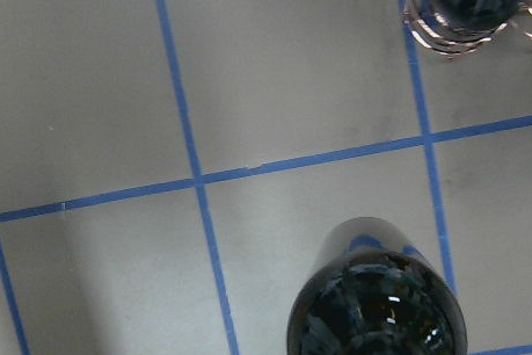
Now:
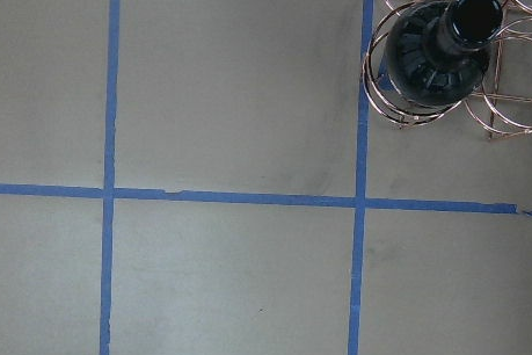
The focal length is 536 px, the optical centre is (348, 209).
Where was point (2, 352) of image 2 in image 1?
[142, 338]
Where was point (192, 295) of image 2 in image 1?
[293, 256]
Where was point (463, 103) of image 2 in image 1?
[508, 21]
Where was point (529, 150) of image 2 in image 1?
out of view
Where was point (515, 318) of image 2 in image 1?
out of view
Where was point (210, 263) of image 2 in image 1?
[302, 225]
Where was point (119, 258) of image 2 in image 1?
[221, 236]
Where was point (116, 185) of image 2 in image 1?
[203, 172]
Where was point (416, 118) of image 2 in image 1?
[468, 45]
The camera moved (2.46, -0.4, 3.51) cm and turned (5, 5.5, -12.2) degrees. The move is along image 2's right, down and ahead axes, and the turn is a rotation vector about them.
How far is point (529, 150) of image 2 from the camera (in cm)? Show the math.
In image 1: out of view, so can't triangulate
Depth by eye ≈ 52.4 cm
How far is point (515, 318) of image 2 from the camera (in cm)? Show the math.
In image 1: out of view, so can't triangulate
Depth by eye ≈ 53.2 cm
